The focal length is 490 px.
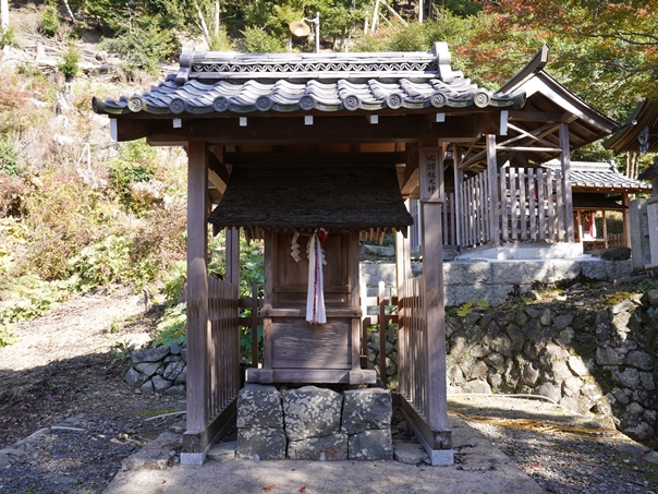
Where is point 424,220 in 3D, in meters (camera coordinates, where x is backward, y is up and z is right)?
(-5.07, 0.27, 0.98)

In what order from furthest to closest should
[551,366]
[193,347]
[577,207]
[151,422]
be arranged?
[577,207], [551,366], [151,422], [193,347]

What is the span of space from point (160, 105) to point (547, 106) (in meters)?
10.3

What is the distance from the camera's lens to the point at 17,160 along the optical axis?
57.8 feet

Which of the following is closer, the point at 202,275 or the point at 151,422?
the point at 202,275

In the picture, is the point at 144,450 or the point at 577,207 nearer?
the point at 144,450

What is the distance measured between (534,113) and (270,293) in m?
9.17

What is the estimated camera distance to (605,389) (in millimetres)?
7648

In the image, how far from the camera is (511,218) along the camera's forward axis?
11.1m

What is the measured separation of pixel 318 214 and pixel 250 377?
1.99 metres

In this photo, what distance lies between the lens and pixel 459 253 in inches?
513

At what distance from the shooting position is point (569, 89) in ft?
38.4

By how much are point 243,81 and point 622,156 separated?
959 inches

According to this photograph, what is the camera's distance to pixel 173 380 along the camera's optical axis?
8.90 meters

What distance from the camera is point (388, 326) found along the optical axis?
931cm

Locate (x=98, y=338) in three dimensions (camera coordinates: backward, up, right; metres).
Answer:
(-10.80, -2.01, -5.06)

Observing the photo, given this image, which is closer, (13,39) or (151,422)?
(151,422)

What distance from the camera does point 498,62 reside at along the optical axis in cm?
1408

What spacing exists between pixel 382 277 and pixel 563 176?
5.14 metres

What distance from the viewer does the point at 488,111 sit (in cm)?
468

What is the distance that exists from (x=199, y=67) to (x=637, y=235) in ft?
25.3

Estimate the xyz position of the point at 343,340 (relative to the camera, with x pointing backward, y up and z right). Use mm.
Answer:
(-5708, -1085, 170)

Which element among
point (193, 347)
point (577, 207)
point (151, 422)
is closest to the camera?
point (193, 347)
